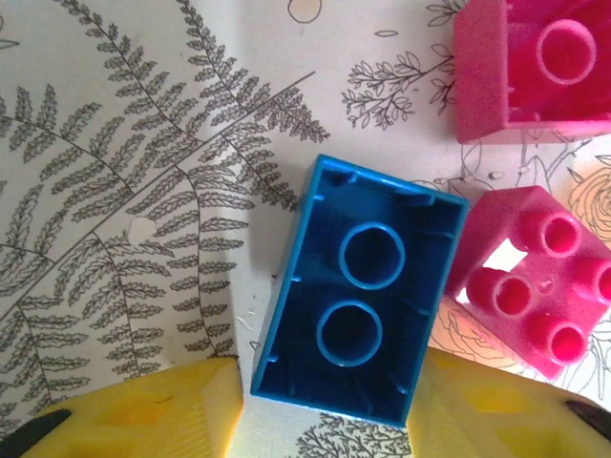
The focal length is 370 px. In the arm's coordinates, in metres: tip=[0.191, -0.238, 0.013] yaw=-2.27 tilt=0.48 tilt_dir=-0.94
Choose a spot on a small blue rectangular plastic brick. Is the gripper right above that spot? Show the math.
Small blue rectangular plastic brick: pixel (358, 324)
Spot straight below the gripper: (315, 365)
Offset right in the image: about 0.007 m
Offset up in the image: about 0.013 m
Image right, in the arm's axes = (cos(yaw), sin(yaw)) = (cos(-2.27), sin(-2.27)) = (-0.644, -0.765)
Image up, in the arm's axes = (-sin(yaw), cos(yaw)) = (0.765, -0.644)
Move = offset right * image right + offset up * image up = 0.007 * (-0.644, -0.765) + 0.013 * (0.765, -0.644) = (0.005, -0.014) m
Goal = tip + move = (0.191, -0.238) + (0.005, -0.014) = (0.196, -0.252) m
Length of the move = sqrt(0.005^2 + (-0.014)^2) = 0.015 m
Lined up (within 0.02 m)? 0.015 < 0.02, so yes
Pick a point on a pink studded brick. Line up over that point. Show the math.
Pink studded brick: pixel (535, 291)
Spot straight below the gripper: (315, 365)
Offset right in the image: about 0.046 m
Offset up in the image: about 0.019 m
Image right, in the arm's axes = (cos(yaw), sin(yaw)) = (cos(-2.27), sin(-2.27)) = (-0.644, -0.765)
Image up, in the arm's axes = (-sin(yaw), cos(yaw)) = (0.765, -0.644)
Move = offset right * image right + offset up * image up = 0.046 * (-0.644, -0.765) + 0.019 * (0.765, -0.644) = (-0.015, -0.047) m
Goal = tip + move = (0.191, -0.238) + (-0.015, -0.047) = (0.176, -0.285) m
Length of the move = sqrt((-0.015)^2 + (-0.047)^2) = 0.049 m
Lined up already (within 0.02 m)? 0.049 >= 0.02, so no
